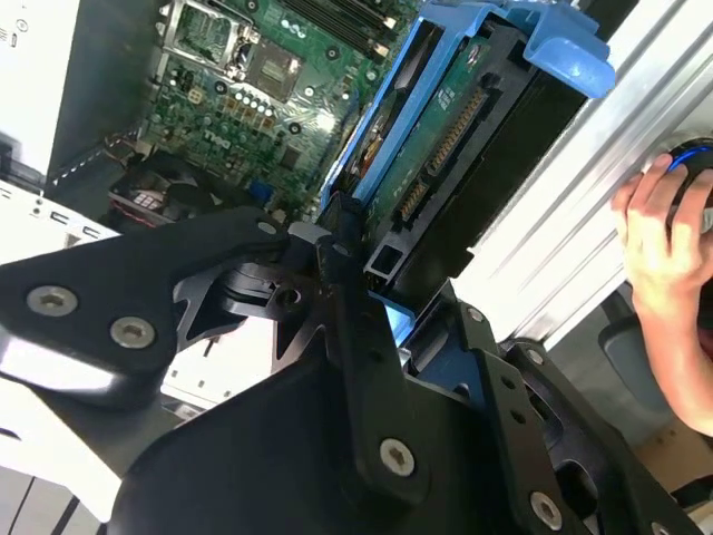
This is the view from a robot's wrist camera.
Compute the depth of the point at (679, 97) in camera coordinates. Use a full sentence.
Looking through the camera, the point at (679, 97) is about 16.0 inches away.

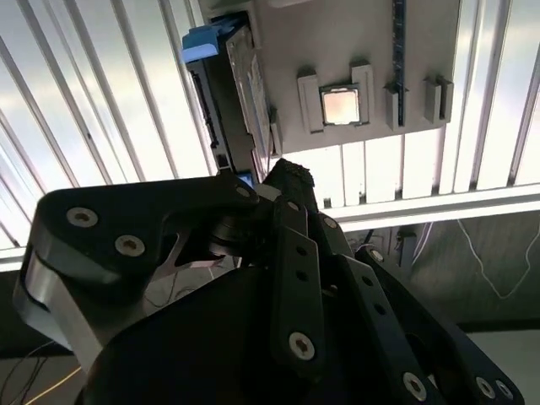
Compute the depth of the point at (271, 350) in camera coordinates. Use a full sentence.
Looking through the camera, the point at (271, 350) is about 2.4 inches away.

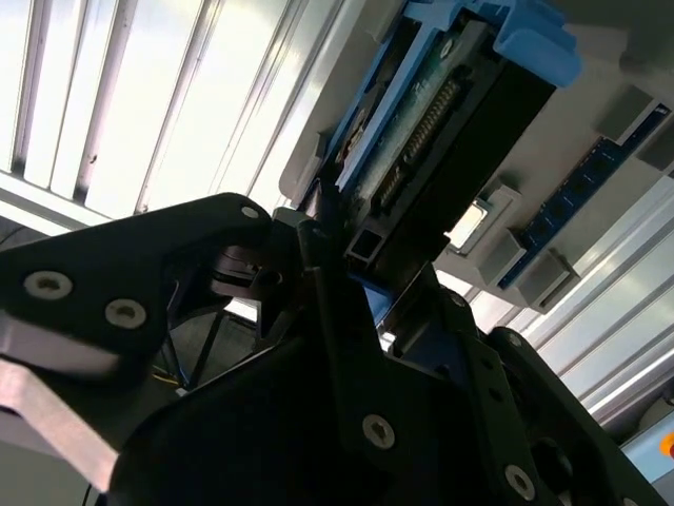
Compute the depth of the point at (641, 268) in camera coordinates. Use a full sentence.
Looking through the camera, the point at (641, 268) is about 11.9 inches away.

